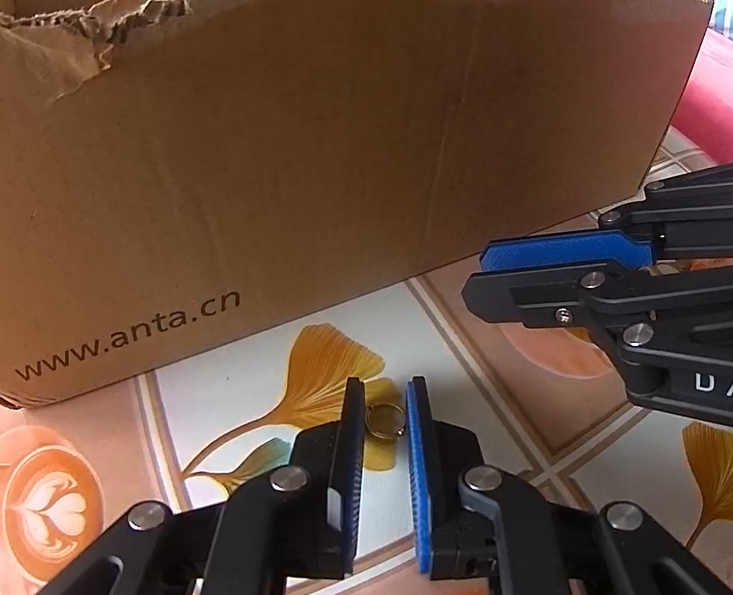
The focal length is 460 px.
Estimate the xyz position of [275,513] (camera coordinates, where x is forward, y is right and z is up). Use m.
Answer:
(0.073, -0.016, -0.038)

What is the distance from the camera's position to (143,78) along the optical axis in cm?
7.2

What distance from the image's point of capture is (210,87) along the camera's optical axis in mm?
80

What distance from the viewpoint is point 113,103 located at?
2.85 inches

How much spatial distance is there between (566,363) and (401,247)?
0.069 m

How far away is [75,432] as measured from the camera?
0.121 m

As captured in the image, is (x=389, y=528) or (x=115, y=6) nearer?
(x=115, y=6)

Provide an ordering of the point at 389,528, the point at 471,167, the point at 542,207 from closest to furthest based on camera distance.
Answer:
the point at 389,528 < the point at 471,167 < the point at 542,207

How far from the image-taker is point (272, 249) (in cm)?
12.3

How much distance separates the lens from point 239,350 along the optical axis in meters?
0.145

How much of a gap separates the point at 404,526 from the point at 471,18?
0.129 metres

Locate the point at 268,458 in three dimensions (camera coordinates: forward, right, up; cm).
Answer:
(12.3, -2.8, -4.6)

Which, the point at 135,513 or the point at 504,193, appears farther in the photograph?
the point at 504,193

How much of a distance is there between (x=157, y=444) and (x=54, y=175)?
82 mm

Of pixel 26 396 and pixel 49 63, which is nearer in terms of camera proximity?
pixel 49 63

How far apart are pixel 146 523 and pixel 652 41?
0.203 m

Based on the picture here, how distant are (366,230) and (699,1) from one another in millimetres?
165

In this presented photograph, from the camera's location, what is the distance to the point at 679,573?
5.0 cm

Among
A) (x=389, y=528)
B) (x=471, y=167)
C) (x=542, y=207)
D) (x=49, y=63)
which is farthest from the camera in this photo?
(x=542, y=207)

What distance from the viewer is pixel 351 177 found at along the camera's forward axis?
0.117 meters

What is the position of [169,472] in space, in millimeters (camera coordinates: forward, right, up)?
(117, -57, -51)

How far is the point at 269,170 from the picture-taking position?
0.103m

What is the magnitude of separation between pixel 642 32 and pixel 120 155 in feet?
0.536
